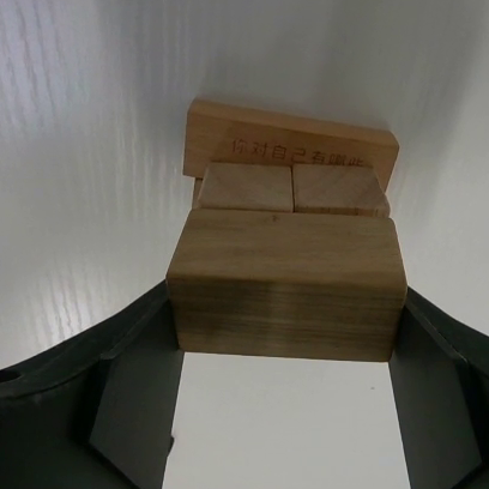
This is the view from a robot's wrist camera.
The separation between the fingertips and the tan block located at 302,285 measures 33 millimetres.
